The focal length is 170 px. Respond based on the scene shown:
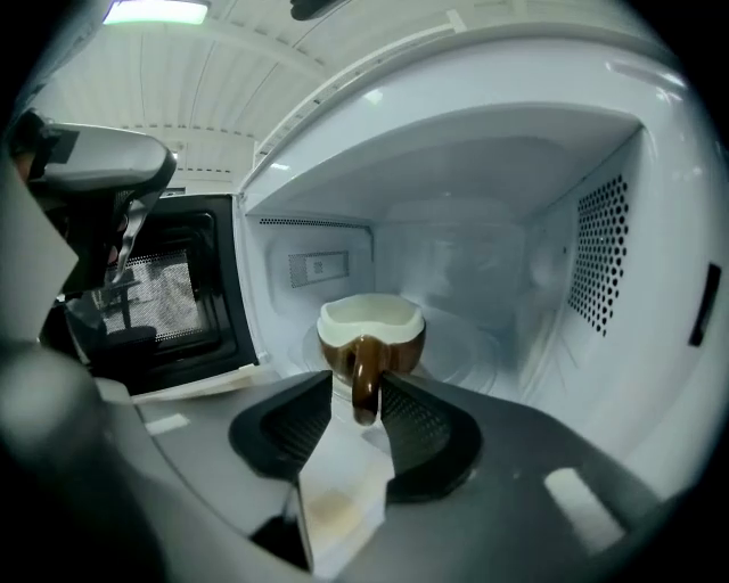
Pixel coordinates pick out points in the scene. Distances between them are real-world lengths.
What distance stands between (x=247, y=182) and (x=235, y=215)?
0.152 feet

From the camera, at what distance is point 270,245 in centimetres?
20.8

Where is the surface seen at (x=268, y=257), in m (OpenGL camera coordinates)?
(-0.121, 0.039, -0.209)

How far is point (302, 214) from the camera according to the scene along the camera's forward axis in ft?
0.713

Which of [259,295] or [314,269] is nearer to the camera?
[259,295]

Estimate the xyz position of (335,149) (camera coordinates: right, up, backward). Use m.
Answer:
(-0.011, 0.062, -0.065)

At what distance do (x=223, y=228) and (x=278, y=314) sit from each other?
0.135 m

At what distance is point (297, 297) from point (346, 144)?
246mm

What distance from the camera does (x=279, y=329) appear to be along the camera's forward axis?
0.230m

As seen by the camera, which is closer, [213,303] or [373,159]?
[373,159]

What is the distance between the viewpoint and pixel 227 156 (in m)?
2.534

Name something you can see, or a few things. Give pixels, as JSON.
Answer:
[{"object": "glass turntable", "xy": [467, 347]}, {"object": "microwave door", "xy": [181, 290]}, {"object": "brown cup", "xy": [371, 331]}]

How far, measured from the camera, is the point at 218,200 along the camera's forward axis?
15.5 cm

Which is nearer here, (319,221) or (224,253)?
(224,253)

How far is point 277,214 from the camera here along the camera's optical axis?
197 mm

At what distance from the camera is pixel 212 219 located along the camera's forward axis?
15.6 cm

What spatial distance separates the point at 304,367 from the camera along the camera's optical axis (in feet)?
0.612

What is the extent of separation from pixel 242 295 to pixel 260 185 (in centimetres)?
13.8
